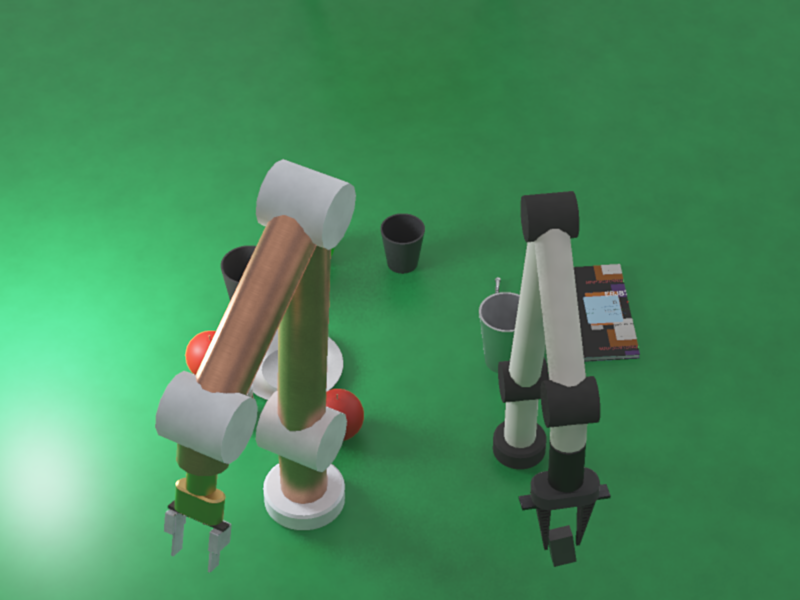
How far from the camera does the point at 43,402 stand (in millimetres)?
3363

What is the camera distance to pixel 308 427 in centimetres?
305.8

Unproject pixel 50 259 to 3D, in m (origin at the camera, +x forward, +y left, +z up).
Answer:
(3.590, 0.595, 0.069)

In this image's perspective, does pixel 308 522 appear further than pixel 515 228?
No

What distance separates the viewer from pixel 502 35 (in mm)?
4015

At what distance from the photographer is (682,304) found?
11.542ft

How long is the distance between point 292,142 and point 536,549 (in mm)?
1000

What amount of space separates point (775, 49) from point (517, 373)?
1.173 metres

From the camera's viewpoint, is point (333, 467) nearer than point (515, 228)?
Yes

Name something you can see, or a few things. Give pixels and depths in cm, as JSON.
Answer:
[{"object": "block", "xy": [561, 546], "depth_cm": 295.3}]

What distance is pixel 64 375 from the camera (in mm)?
3404

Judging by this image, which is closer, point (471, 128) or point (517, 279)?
point (517, 279)

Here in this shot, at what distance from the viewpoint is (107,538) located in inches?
124.94

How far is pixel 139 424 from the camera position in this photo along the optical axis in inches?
131.16

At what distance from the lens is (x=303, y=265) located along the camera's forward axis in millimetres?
2805

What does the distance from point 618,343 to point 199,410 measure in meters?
0.935

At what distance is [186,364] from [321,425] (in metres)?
0.440

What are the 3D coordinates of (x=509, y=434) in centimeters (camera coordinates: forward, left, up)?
(324.3, -16.8, -20.7)
